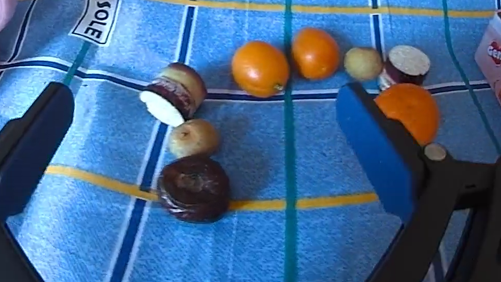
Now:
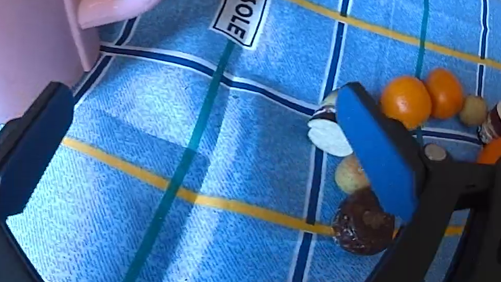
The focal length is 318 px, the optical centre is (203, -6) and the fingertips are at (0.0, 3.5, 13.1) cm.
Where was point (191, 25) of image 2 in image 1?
[57, 35]
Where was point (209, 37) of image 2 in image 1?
[67, 41]
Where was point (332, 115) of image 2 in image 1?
[151, 86]
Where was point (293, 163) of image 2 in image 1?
[130, 136]
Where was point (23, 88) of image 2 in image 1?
out of view
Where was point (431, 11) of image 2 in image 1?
out of view
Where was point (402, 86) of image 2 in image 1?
[248, 53]
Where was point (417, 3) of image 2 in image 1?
out of view
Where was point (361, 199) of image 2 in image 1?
[177, 163]
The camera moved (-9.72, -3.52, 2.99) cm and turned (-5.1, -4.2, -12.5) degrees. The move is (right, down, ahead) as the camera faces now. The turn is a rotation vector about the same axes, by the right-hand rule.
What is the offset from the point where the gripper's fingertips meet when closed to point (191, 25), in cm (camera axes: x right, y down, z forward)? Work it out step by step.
Match in image 1: (57, 35)
Lens distortion: too large to triangulate
Depth by eye ≈ 22.4 cm
Right of the camera = (x − centre x) × depth ÷ focal length = (191 − 203) × 22.4 ÷ 318 = -0.8 cm
Down from the camera = (y − centre y) × depth ÷ focal length = (25 − (-6)) × 22.4 ÷ 318 = 2.2 cm
From the fingertips = (right, down, depth) − fingertips = (-0.8, 2.2, 22.4) − (0.0, 3.5, 13.1) = (-0.8, -1.3, 9.3) cm
Between the fingers? no
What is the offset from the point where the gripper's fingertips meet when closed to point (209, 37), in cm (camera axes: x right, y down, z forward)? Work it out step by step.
Match in image 1: (67, 41)
Lens distortion: too large to triangulate
Depth by eye ≈ 21.6 cm
Right of the camera = (x − centre x) × depth ÷ focal length = (209 − 203) × 21.6 ÷ 318 = 0.4 cm
Down from the camera = (y − centre y) × depth ÷ focal length = (37 − (-6)) × 21.6 ÷ 318 = 2.9 cm
From the fingertips = (right, down, depth) − fingertips = (0.4, 2.9, 21.6) − (0.0, 3.5, 13.1) = (0.4, -0.6, 8.5) cm
Between the fingers? no
